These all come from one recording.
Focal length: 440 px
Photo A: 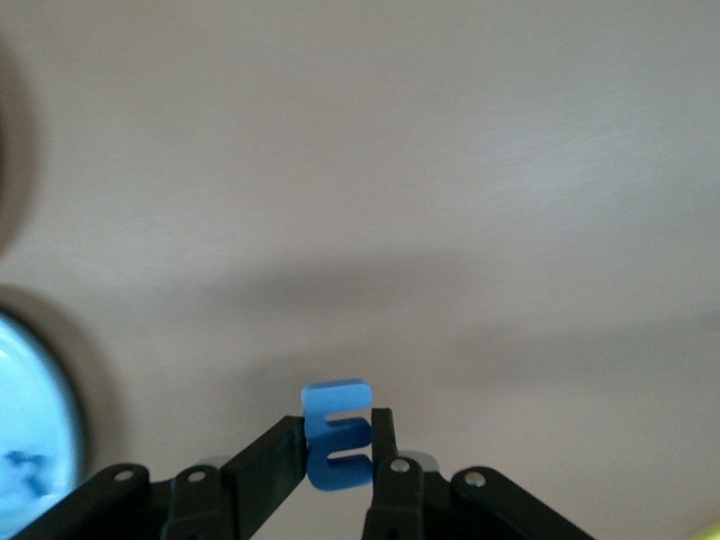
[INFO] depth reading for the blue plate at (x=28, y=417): 0.29 meters
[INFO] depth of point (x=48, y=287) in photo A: 0.28 meters
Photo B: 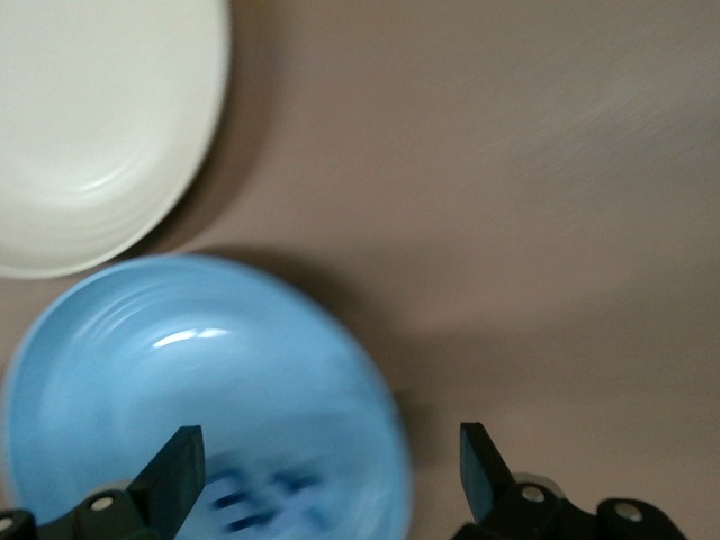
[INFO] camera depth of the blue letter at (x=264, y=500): 0.22 meters
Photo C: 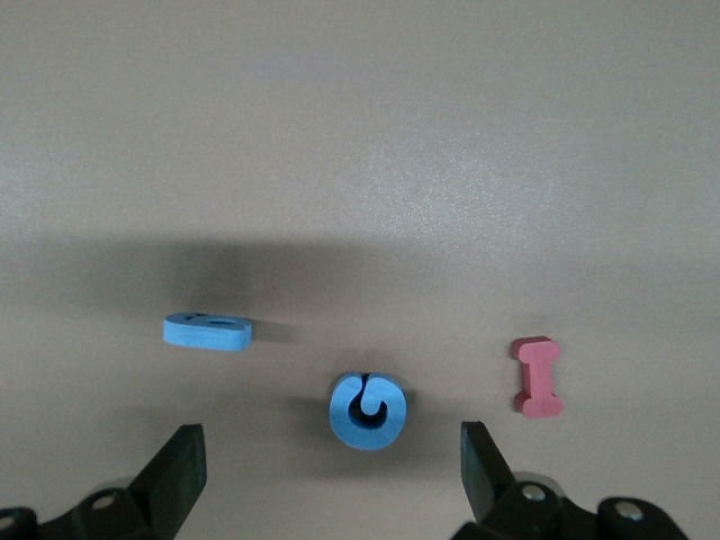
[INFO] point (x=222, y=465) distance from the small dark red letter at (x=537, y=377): 0.14 meters
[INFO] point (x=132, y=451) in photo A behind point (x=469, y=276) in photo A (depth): 0.04 meters
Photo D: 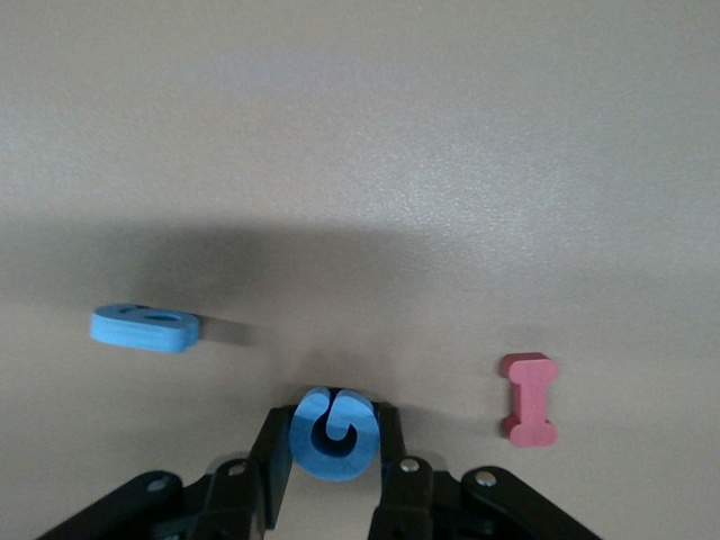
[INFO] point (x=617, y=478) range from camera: 0.16 meters
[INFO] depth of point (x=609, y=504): 0.16 meters
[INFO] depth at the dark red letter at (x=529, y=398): 0.15 meters
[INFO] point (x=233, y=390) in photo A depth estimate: 0.27 meters
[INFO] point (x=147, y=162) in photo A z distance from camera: 0.27 meters
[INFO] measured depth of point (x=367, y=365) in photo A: 0.26 meters
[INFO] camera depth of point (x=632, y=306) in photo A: 0.23 meters
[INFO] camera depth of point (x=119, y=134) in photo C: 0.17 meters
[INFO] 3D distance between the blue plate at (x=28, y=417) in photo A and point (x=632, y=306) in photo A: 0.38 meters
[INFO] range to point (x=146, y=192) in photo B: 0.20 meters
